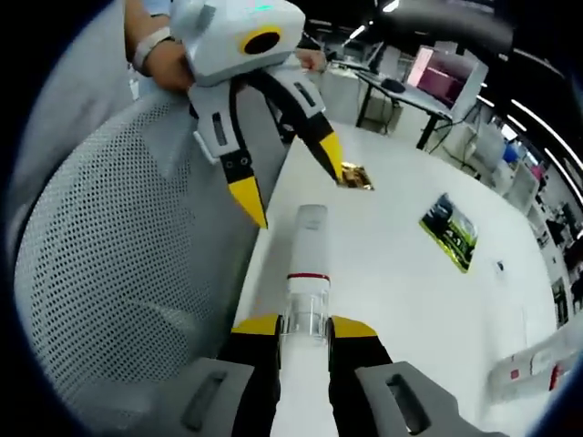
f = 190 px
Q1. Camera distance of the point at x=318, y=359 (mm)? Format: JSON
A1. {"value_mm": 139}

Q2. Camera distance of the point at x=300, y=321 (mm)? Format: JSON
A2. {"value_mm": 101}

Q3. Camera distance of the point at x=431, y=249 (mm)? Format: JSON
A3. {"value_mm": 230}

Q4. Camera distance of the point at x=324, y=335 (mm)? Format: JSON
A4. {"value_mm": 99}

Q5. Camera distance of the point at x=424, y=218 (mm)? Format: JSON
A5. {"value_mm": 266}

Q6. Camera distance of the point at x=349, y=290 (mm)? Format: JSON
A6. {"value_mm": 182}

